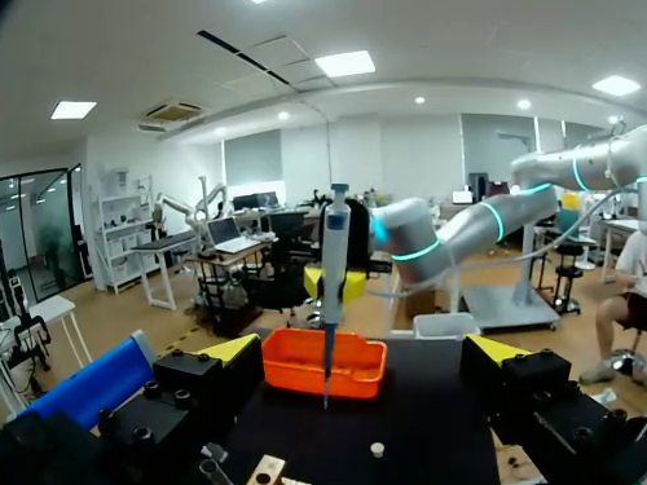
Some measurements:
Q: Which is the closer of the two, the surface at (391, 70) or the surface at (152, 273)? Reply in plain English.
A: Looking at the surface at (391, 70) and the surface at (152, 273), what sits nearer the lens is the surface at (391, 70).
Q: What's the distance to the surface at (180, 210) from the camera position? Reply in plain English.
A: The distance from the camera to the surface at (180, 210) comes out to 261 cm.
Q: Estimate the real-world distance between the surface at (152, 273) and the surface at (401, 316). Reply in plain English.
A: The actual distance between the surface at (152, 273) and the surface at (401, 316) is close to 433 cm.
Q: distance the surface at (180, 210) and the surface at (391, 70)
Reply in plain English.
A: The surface at (391, 70) lies at a distance from the surface at (180, 210) of about 296 cm.
